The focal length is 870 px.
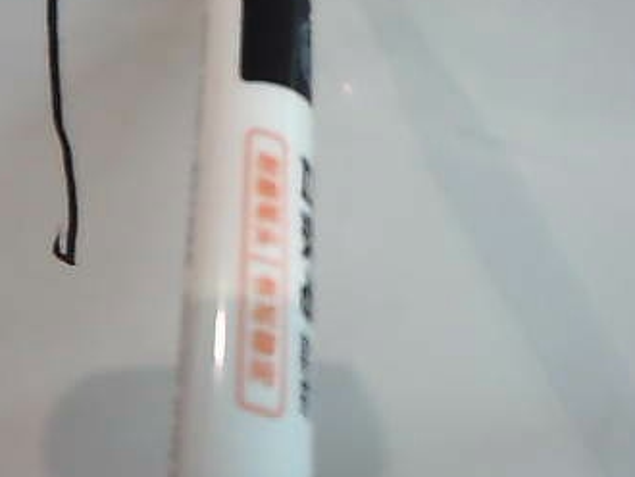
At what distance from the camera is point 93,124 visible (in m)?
0.192

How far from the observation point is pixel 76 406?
24.2 cm

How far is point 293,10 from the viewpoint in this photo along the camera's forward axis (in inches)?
4.14

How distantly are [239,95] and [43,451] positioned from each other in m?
0.189

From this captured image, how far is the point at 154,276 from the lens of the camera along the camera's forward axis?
209 millimetres

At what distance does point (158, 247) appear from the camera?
0.668 feet

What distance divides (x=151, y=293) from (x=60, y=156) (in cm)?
3.9

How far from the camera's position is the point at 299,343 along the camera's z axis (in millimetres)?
93

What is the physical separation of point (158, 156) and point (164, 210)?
1.4 centimetres

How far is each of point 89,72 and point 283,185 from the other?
103mm

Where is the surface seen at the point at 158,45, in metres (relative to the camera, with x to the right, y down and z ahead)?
(-0.032, -0.039, 0.176)

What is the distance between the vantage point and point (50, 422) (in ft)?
0.815

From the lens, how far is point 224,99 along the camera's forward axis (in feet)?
0.327

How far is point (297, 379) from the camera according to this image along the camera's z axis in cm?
9.1

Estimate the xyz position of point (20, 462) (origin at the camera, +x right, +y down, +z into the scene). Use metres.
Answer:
(-0.088, 0.066, 0.263)

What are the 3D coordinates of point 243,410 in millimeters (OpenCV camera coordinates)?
(-7, 17, 87)

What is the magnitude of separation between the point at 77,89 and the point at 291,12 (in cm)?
9.7

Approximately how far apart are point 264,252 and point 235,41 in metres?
0.026
